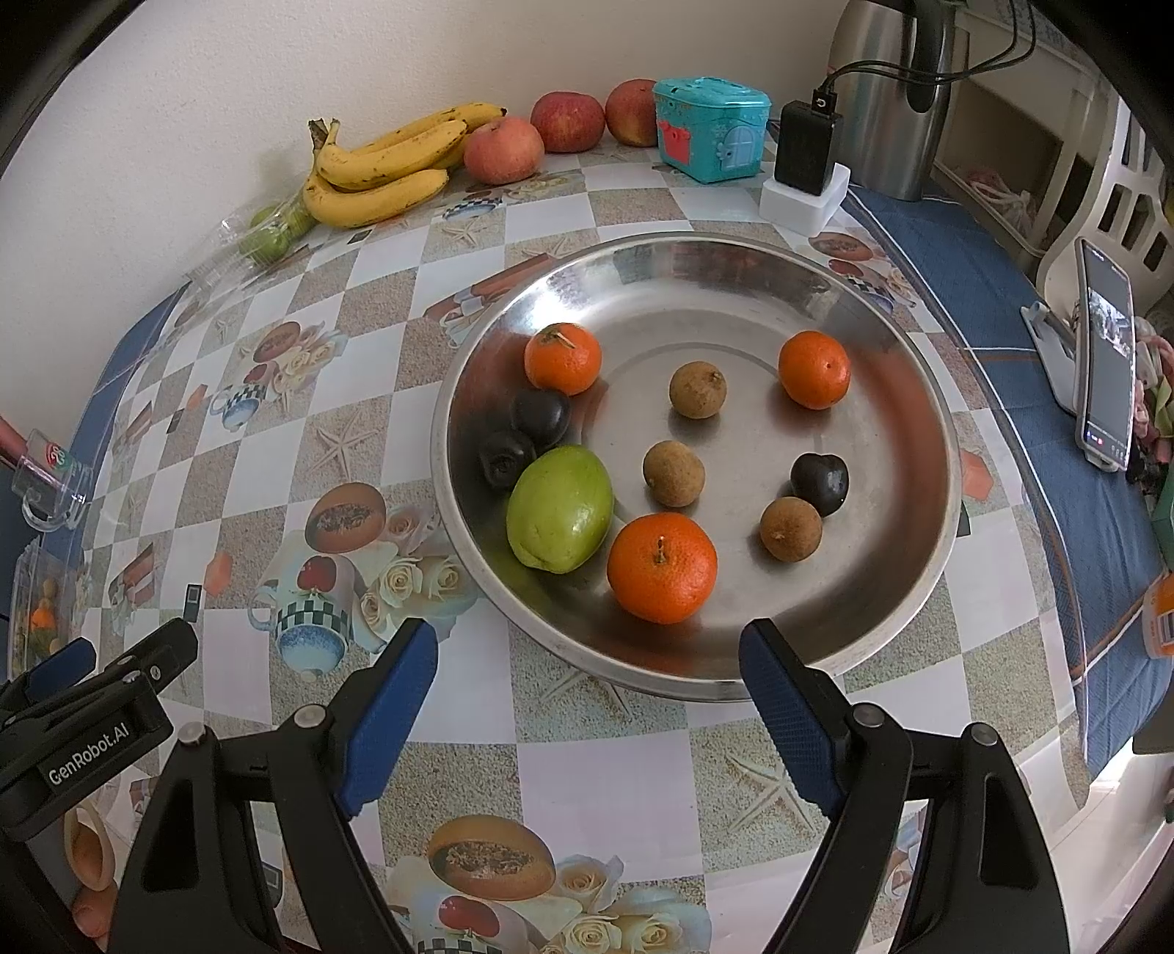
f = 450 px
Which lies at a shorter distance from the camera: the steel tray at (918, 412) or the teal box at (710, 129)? The steel tray
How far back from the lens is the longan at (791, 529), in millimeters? 157 mm
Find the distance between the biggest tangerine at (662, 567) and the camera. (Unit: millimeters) 147 mm
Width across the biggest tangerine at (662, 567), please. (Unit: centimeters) 3.9 cm
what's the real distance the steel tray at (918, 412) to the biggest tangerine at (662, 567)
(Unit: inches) 5.8 in
